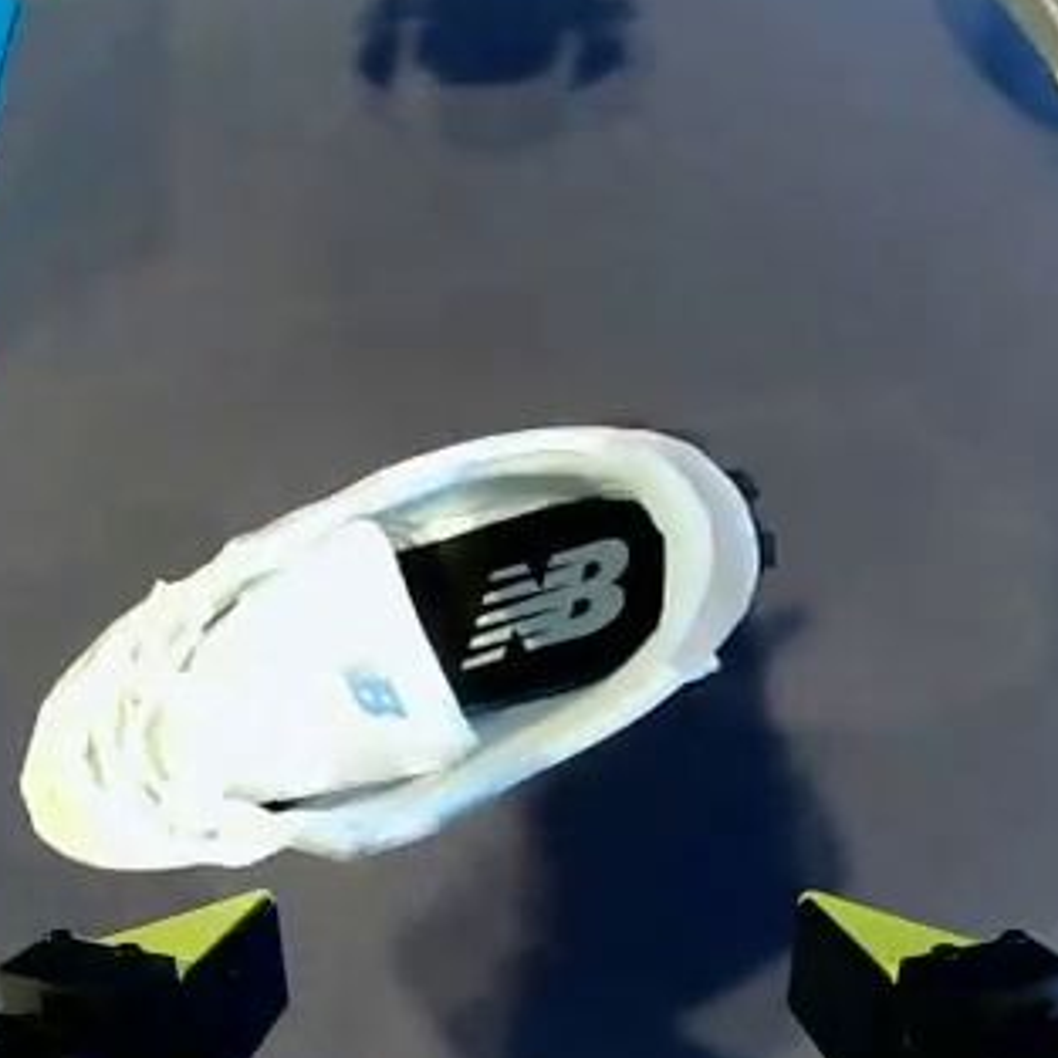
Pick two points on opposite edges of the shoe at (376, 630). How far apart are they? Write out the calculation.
Actual span ≈ 9.2 cm
Endpoints: (315, 500), (463, 812)
Apparent span = √((463 - 315)² + (812 - 500)²) = 345 px
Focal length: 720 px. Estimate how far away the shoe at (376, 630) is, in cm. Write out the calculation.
Depth = focal length × actual span / apparent span = 720 × 9.2 / 345 = 19.2 cm
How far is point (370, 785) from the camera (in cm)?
17.9
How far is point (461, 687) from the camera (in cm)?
22.3
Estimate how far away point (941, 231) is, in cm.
24.9
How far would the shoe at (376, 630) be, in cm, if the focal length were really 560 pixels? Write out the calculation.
Depth = focal length × actual span / apparent span = 560 × 9.2 / 345 = 14.9 cm
